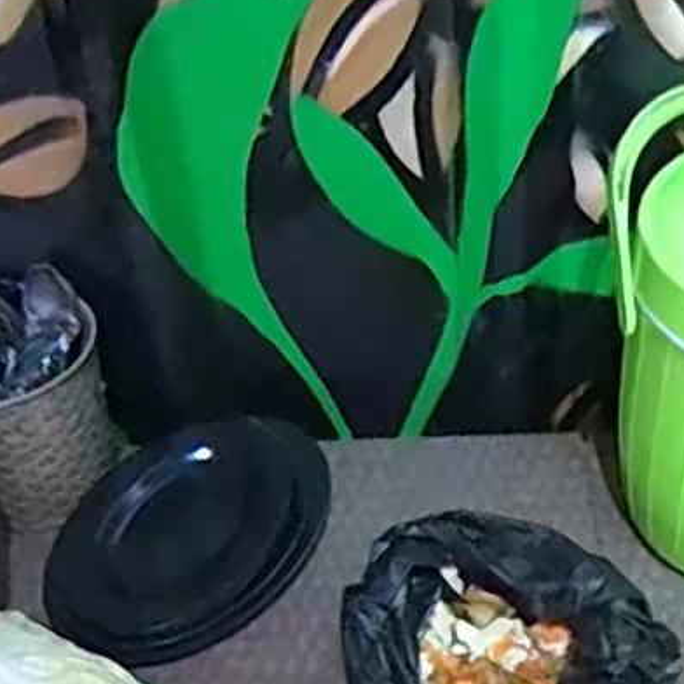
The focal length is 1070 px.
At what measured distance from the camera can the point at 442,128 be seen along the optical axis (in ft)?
2.41

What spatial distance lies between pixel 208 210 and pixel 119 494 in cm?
21.9

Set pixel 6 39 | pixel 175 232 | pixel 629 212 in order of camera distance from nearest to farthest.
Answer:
pixel 629 212, pixel 6 39, pixel 175 232

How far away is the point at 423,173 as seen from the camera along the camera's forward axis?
0.76 m

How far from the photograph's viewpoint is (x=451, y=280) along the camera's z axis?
2.636 feet

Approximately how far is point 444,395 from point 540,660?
0.26 m

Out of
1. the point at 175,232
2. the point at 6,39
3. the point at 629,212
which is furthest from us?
the point at 175,232

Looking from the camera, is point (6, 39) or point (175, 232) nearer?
point (6, 39)

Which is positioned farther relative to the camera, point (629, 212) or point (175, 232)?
point (175, 232)

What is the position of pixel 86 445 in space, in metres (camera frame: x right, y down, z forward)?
(-0.183, 0.077, 0.786)

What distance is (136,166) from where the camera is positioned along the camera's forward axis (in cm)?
78.1

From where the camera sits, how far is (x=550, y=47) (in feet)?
2.27

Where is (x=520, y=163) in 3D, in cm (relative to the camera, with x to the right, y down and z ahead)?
(12.1, -11.8, 73.4)

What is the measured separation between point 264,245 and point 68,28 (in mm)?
195

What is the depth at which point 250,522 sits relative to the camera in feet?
2.55

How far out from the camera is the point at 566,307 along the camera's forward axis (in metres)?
0.82

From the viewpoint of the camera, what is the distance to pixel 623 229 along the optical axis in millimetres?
645

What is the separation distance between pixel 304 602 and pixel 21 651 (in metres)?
0.19

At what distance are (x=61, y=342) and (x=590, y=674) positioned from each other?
0.42 m

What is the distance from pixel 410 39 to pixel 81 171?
0.26m

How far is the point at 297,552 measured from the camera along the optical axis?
2.497ft

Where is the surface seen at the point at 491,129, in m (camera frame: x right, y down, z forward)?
(0.098, -0.136, 0.714)
